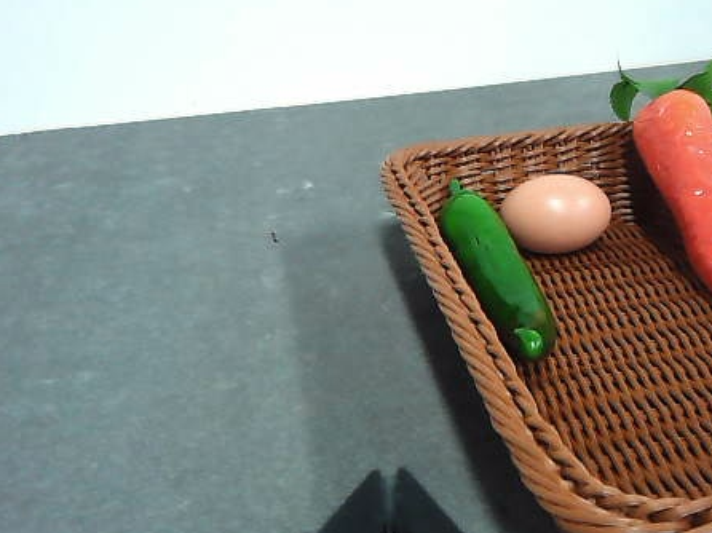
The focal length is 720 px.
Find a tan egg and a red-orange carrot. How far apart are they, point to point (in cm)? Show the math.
Tan egg: at (554, 211), depth ≈ 38.8 cm
Red-orange carrot: at (696, 195), depth ≈ 37.5 cm
Gap in the image plane ≈ 7.0 cm
Depth gap = 38.8 - 37.5 = 1.3 cm
Total distance = √(gap in the image plane² + depth gap²) = √(7.0² + 1.3²) = 7.1 cm
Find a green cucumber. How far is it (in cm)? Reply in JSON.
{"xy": [498, 268], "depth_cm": 34.8}
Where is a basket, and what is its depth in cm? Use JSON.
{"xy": [634, 508], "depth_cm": 18.8}
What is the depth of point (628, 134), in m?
0.438
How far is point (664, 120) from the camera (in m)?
0.400
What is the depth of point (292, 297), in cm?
41.3
